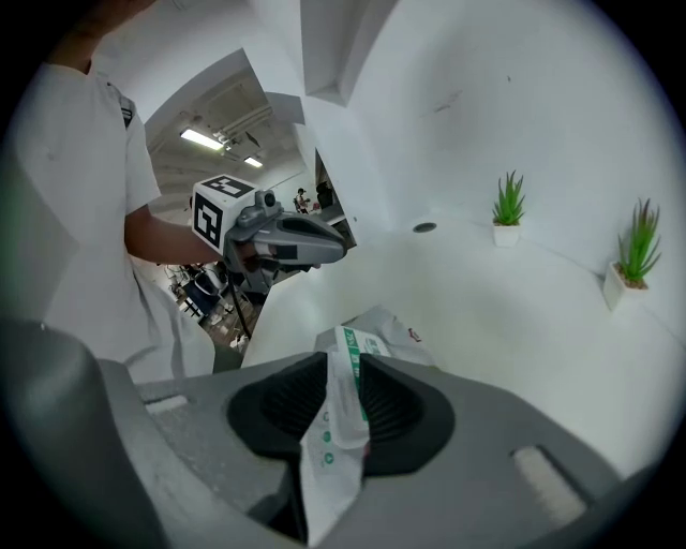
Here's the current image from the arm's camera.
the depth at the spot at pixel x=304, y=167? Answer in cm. 437.9 centimetres.
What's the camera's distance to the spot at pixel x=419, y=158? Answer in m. 0.410 metres.
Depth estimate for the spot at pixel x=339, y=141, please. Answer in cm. 70.2 centimetres.
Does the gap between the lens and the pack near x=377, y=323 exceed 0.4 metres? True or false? False.
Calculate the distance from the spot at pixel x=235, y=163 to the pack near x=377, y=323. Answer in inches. 216.8 inches.
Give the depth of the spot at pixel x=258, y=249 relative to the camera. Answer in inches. 6.8 inches.
